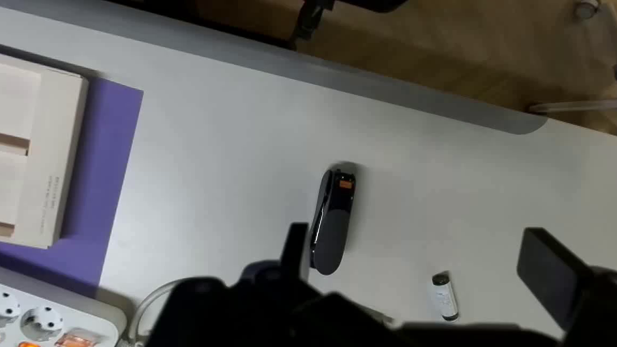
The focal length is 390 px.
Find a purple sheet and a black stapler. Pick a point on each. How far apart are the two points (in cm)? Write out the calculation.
Purple sheet: pixel (102, 176), depth ≈ 44.4 cm
Black stapler: pixel (335, 225), depth ≈ 46.4 cm
Offset across the image ≈ 26.8 cm
Depth offset = 46.4 - 44.4 = 2.0 cm
Straight-line distance = sqrt(offset across the image^2 + depth offset^2) = sqrt(26.8^2 + 2.0^2) = 26.9 cm
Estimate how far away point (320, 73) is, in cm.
49.0
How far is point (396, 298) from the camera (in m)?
0.559
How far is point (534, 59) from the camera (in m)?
1.379
